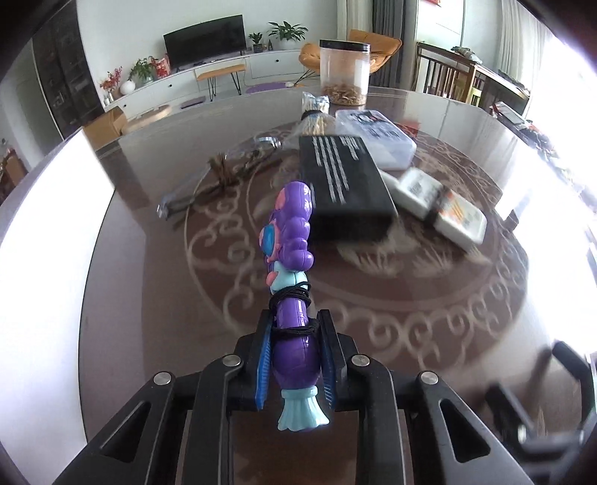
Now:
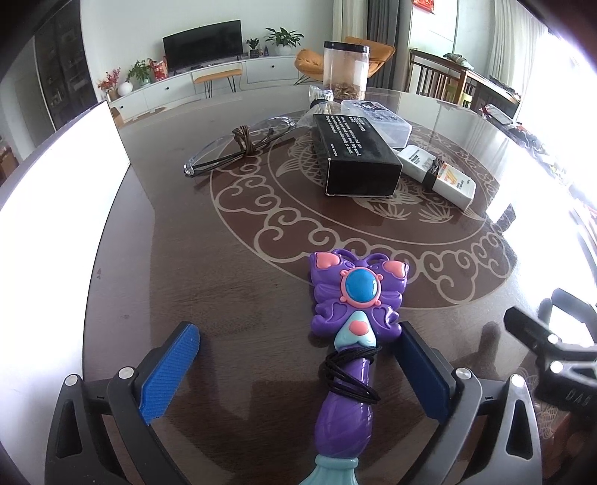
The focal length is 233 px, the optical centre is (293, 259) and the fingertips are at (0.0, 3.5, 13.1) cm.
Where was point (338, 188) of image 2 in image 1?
[321, 235]
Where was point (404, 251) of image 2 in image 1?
[387, 315]
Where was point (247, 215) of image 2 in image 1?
[218, 274]
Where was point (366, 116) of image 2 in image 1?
[362, 133]
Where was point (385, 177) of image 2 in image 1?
[375, 223]
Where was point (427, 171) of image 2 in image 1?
[428, 207]
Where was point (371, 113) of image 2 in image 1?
[368, 128]
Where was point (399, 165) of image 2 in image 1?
[389, 212]
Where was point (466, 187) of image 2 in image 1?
[473, 225]
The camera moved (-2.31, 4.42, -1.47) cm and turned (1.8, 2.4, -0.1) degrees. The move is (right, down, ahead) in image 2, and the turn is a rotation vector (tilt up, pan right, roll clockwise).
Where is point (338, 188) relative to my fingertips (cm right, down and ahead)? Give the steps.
In image 1: (321, 235)
Lens distortion: too large to triangulate
Estimated depth ≈ 16.4 cm
Right of the camera ≈ 3.4 cm
Down from the camera ≈ -5.3 cm
From the fingertips = (right, down, depth) - fingertips = (3.4, -5.3, 16.4) - (0.0, 3.5, 13.1) = (3.4, -8.8, 3.3) cm
Would closing now pinch that exact spot? no
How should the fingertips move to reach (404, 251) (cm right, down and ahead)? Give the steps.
In image 1: (387, 315)
Lens distortion: too large to triangulate
Estimated depth ≈ 14.3 cm
Right of the camera ≈ 7.5 cm
Down from the camera ≈ -0.6 cm
From the fingertips = (right, down, depth) - fingertips = (7.5, -0.6, 14.3) - (0.0, 3.5, 13.1) = (7.5, -4.1, 1.2) cm
Would closing now pinch that exact spot? no
